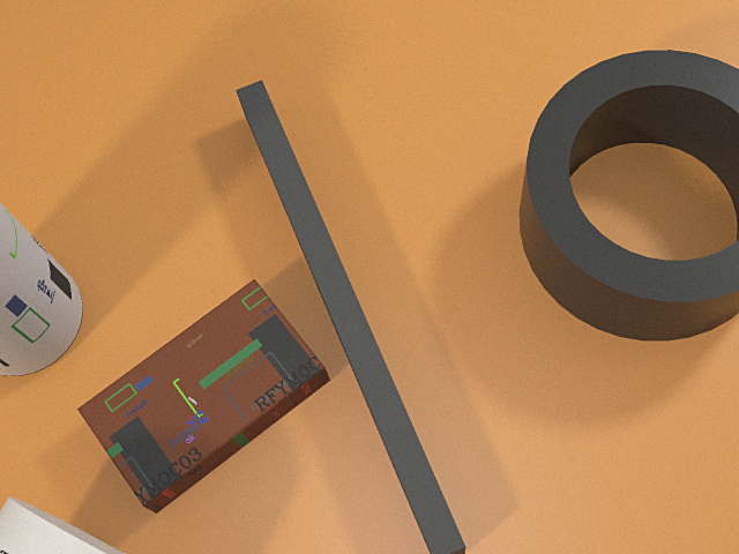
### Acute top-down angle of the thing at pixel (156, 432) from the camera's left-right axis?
38°

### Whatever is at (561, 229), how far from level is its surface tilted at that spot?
0°

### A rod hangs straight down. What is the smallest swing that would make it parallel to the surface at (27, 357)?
0°

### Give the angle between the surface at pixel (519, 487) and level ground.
0°

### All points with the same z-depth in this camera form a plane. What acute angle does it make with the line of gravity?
68°

